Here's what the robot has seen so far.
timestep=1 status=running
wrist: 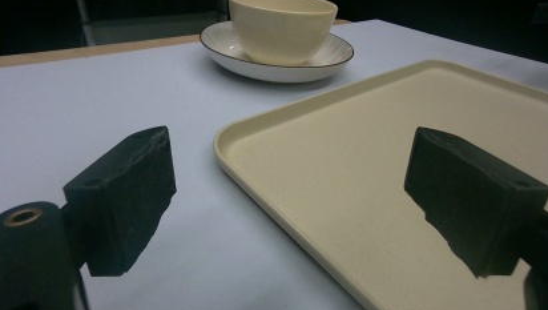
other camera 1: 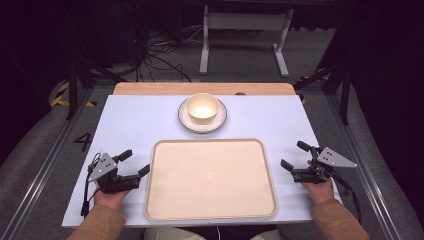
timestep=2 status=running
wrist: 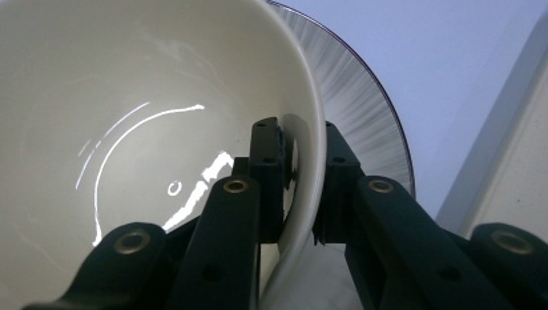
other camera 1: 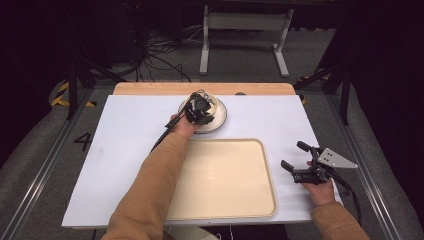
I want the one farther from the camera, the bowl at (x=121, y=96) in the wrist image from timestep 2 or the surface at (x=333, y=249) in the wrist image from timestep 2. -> The bowl at (x=121, y=96) in the wrist image from timestep 2
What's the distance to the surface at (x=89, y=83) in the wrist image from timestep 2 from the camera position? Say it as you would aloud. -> Twelve centimetres
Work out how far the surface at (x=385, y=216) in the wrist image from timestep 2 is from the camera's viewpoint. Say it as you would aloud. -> Six centimetres
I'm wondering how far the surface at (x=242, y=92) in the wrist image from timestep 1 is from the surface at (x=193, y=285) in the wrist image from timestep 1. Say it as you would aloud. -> Twenty centimetres
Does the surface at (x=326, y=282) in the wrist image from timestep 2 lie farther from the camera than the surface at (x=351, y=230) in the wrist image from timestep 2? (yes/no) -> Yes
